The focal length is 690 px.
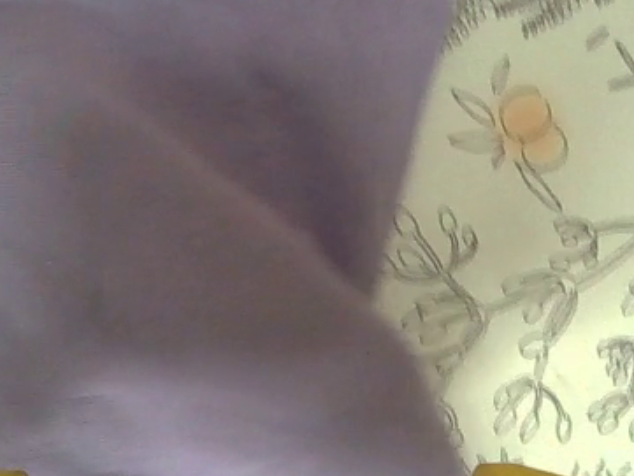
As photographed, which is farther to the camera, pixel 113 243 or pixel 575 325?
pixel 575 325

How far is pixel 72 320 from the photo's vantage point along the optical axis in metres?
0.127

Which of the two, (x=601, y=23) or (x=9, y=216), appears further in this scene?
(x=601, y=23)

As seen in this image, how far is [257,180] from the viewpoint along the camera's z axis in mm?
134

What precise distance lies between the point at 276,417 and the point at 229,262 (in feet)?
0.102

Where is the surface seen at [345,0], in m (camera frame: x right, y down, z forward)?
(0.005, -0.046, 0.134)

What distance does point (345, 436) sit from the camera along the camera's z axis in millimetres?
134

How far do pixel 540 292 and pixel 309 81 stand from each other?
0.211ft

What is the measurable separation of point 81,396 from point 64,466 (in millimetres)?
16

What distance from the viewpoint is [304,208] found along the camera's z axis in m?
0.136

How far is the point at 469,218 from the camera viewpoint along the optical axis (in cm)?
14.3

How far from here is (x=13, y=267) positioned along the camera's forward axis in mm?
125

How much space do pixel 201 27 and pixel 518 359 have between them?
0.306 ft

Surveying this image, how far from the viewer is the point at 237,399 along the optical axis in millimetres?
129

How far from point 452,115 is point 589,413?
70mm

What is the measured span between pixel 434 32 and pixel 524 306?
5.9 cm

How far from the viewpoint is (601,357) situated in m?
0.151

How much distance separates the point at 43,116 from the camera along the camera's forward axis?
0.402 ft

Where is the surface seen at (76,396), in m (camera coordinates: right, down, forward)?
(-0.047, 0.031, 0.130)

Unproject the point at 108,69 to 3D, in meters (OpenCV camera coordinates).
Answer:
(-0.040, -0.032, 0.127)
